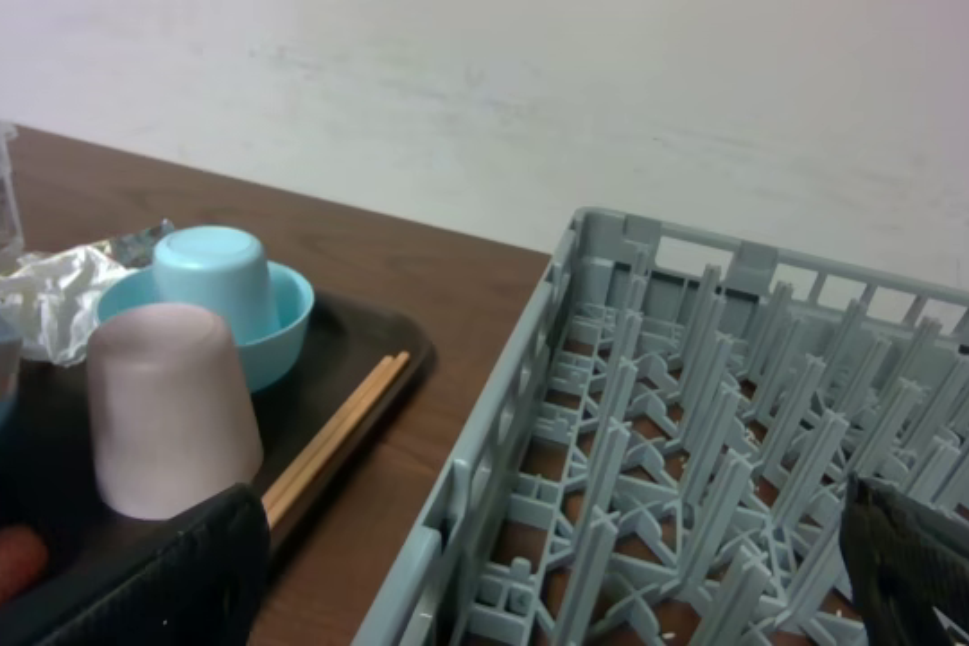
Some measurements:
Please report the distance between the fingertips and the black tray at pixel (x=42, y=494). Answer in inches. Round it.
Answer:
Approximately 12 in
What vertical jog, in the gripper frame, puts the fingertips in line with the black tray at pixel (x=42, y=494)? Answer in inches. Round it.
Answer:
Down: 5 in
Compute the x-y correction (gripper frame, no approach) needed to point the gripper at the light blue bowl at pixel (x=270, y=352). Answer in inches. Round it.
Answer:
Left: 6 in and down: 3 in
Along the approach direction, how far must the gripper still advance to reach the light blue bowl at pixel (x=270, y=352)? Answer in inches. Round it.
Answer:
Approximately 9 in
